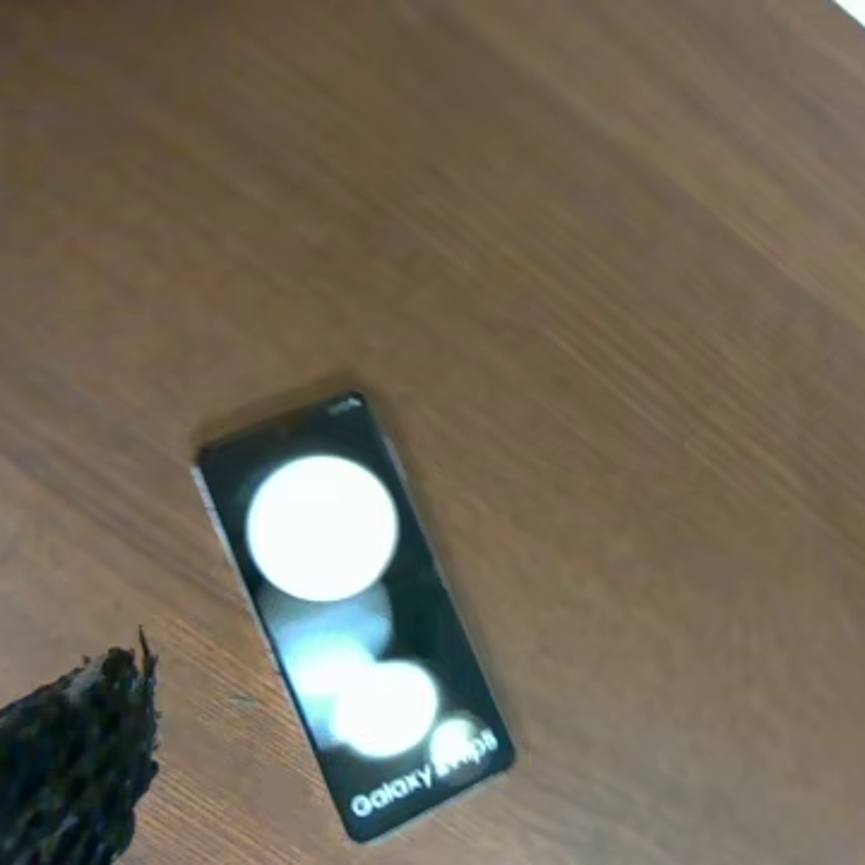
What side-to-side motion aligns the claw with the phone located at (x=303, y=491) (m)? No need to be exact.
Left by 0.09 metres.

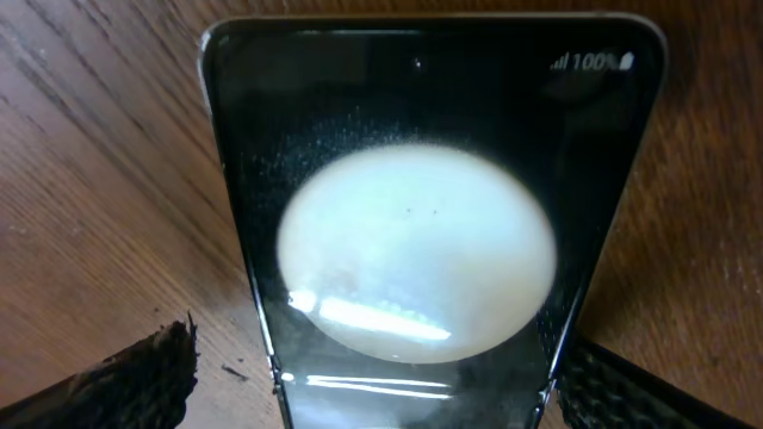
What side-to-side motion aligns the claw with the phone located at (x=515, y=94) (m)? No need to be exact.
Right by 0.02 metres.

